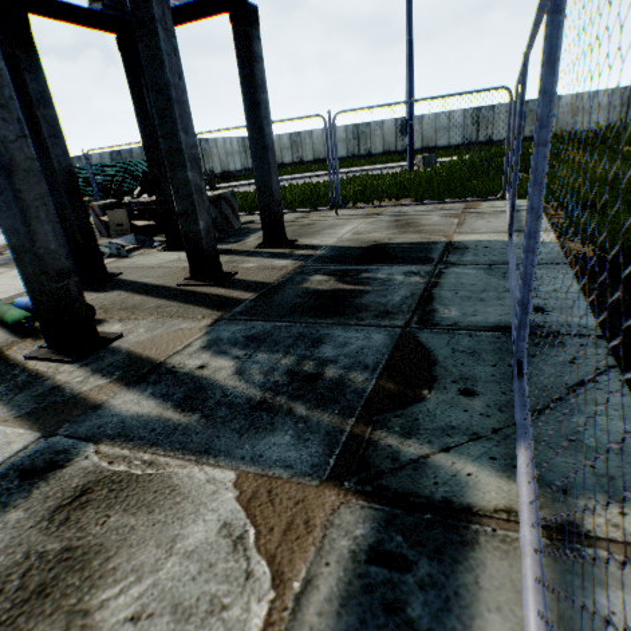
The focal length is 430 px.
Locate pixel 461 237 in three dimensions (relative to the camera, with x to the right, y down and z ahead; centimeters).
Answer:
(226, -117, 680)

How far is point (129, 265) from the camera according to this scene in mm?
7500

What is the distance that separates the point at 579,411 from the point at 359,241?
210 inches

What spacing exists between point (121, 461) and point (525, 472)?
2.05 m

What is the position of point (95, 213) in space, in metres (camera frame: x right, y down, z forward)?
(-5.67, -2.58, 11.25)

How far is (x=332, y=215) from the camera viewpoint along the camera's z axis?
10.7m

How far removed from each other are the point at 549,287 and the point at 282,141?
4626 cm

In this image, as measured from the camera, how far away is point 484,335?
3396 millimetres

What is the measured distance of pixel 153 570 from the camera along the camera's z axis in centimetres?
164

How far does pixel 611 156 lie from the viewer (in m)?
12.3

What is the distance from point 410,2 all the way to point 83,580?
2088cm

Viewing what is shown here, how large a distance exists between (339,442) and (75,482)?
142cm

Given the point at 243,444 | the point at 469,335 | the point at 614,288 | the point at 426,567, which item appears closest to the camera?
the point at 426,567

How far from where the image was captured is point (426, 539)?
5.44 ft

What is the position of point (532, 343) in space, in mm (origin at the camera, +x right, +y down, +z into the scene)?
(1603, 220, 3182)

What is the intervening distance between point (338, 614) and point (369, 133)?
45993 mm

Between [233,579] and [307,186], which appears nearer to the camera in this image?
[233,579]

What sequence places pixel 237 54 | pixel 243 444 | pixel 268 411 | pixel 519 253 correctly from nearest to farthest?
pixel 243 444 < pixel 268 411 < pixel 519 253 < pixel 237 54

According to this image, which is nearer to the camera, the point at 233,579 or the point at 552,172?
the point at 233,579

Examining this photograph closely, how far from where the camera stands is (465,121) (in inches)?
1572

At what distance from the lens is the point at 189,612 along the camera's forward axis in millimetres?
1455

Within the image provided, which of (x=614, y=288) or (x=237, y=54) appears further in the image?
(x=237, y=54)

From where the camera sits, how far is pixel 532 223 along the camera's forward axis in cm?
230
